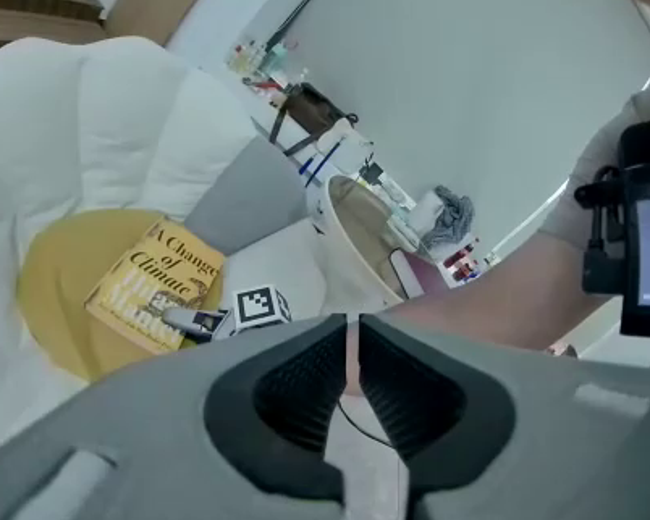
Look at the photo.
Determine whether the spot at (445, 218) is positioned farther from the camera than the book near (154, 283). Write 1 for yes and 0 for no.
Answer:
1
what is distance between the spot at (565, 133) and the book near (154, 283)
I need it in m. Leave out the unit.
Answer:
1.792
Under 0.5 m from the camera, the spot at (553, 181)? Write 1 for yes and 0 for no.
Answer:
0
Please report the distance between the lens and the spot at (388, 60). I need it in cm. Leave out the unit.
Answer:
92.4
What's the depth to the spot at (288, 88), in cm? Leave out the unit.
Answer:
104.2
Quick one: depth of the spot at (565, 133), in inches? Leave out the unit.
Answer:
32.4
